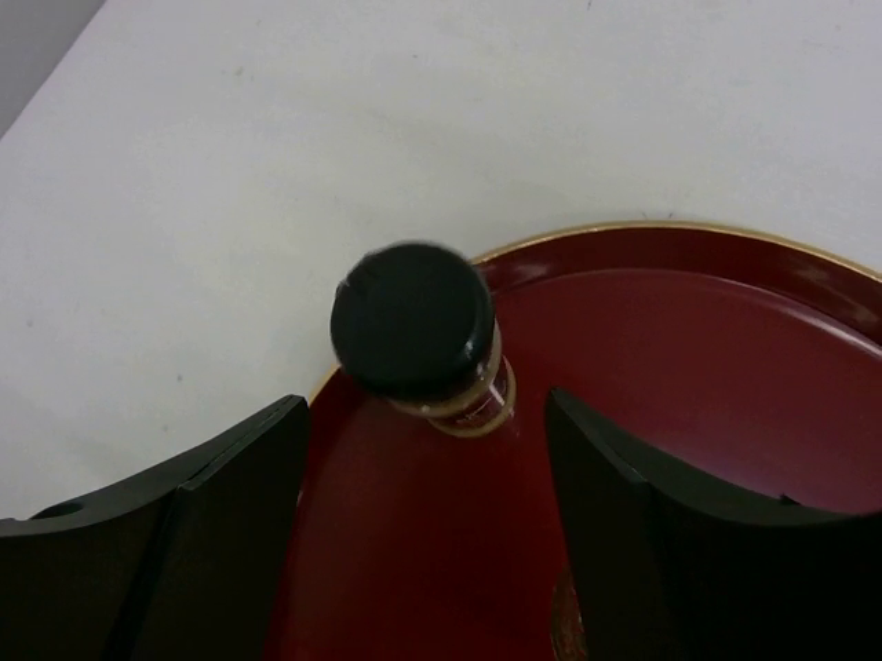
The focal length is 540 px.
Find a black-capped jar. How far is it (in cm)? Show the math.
Position in the image: (415, 329)
Edge pixels: (342, 367), (494, 323)
Size in the image = √((494 − 342)² + (367 − 323)²) = 158 px
Real size ≈ 3.9 cm
Distance from the camera = focal length × real size / size in the image = 540 × 3.9 / 158 = 13.3 cm
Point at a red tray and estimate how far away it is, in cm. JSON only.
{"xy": [724, 343], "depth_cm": 21.8}
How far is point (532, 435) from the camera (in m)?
0.221
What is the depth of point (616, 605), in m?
0.089
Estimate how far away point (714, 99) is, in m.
0.255
